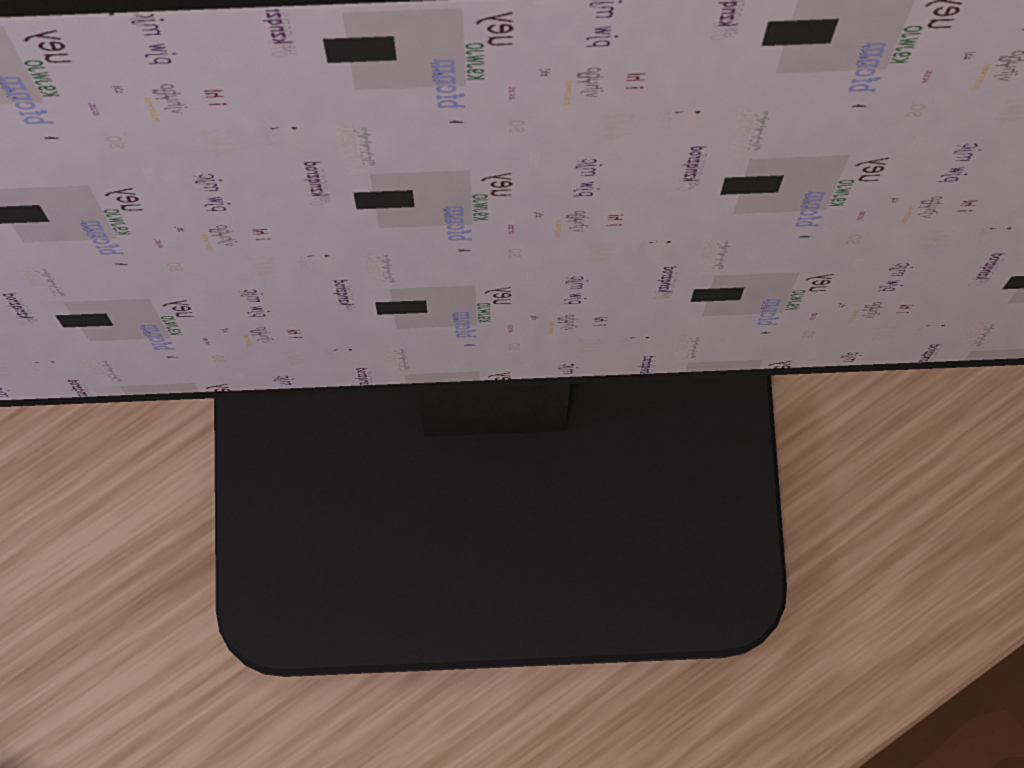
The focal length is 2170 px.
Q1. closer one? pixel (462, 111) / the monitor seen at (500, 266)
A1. pixel (462, 111)

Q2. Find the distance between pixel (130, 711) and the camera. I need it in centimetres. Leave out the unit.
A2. 83.0

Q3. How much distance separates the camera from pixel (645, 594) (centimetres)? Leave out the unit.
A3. 83.2

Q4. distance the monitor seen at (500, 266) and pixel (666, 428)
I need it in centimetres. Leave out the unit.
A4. 25.0

